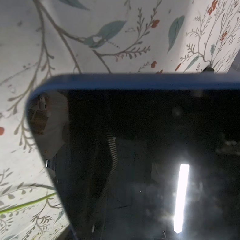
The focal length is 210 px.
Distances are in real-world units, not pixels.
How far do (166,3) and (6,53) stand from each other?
0.10 m

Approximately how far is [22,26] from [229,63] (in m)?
0.40

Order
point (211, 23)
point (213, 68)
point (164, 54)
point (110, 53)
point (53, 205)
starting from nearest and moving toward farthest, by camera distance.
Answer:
point (110, 53) → point (164, 54) → point (211, 23) → point (53, 205) → point (213, 68)

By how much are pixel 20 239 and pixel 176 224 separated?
221mm

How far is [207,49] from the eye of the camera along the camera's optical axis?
25.1cm

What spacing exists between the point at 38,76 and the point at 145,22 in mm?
75

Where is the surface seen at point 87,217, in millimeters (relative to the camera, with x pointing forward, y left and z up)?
(83, 12, -35)

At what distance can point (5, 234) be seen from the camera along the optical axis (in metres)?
0.21

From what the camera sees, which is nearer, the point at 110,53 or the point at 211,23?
the point at 110,53

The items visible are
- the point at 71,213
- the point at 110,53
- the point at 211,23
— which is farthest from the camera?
the point at 211,23

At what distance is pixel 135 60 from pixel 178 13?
0.05m

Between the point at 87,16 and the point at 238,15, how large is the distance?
0.23 m

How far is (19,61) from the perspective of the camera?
10.0cm

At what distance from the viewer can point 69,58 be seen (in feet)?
0.38

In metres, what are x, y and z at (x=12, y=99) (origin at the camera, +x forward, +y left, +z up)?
(0.112, 0.051, 0.010)

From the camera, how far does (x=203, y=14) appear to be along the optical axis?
0.18 m

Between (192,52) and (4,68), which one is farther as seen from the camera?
(192,52)

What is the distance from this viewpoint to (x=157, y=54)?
0.17 m

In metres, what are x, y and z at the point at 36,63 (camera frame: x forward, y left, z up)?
(0.106, 0.038, 0.025)

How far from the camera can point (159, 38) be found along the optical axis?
16.0 cm

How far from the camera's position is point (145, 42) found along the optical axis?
0.500 feet

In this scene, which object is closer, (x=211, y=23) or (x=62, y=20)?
(x=62, y=20)

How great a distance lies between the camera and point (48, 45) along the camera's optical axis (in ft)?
0.34
